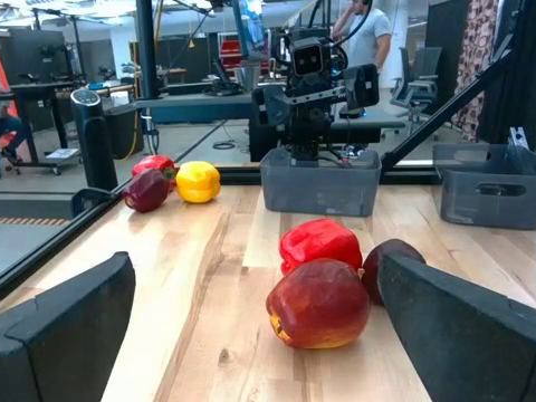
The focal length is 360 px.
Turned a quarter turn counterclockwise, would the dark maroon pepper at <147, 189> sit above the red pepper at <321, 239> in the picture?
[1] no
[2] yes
1
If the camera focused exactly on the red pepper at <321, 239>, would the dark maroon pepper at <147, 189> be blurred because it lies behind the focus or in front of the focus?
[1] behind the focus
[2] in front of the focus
1
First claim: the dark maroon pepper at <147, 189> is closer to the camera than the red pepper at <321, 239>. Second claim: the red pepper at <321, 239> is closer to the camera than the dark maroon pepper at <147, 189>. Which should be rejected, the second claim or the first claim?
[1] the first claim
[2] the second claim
1
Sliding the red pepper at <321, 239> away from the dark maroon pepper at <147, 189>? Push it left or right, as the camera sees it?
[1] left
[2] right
2
